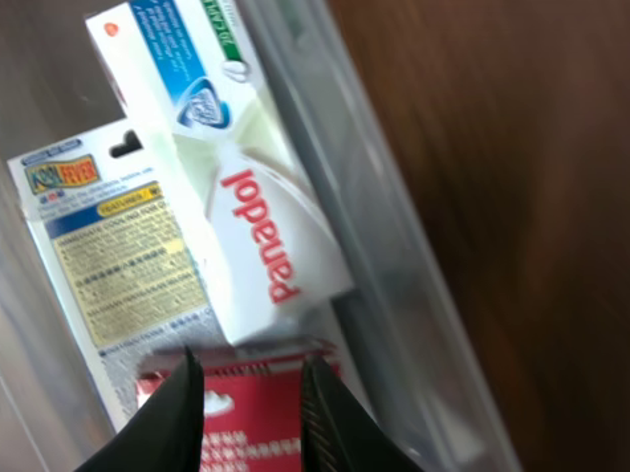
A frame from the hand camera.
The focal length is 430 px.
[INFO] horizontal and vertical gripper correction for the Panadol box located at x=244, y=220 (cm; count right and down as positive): -0.3, -1.4
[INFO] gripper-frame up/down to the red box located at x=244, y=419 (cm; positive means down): 4.2
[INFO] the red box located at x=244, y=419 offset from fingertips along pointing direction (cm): 2.9
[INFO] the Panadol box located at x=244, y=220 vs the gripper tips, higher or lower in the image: higher
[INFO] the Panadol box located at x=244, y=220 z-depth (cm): 14.6
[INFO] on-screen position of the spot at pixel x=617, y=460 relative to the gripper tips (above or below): below
